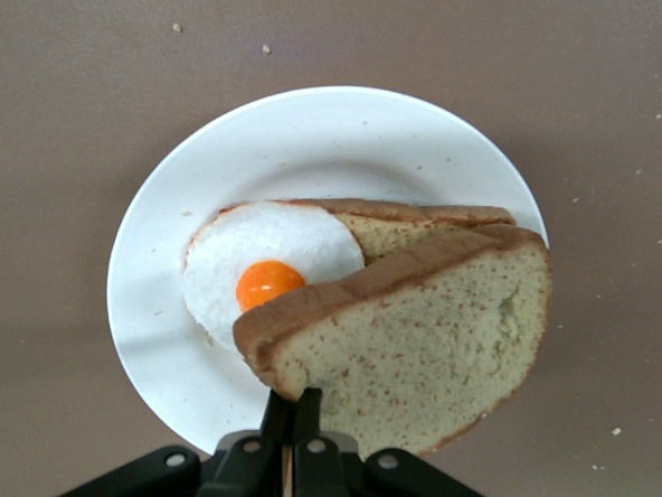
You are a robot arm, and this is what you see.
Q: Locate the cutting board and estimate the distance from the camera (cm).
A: not found
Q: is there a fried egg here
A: yes
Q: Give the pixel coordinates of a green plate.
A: green plate not visible
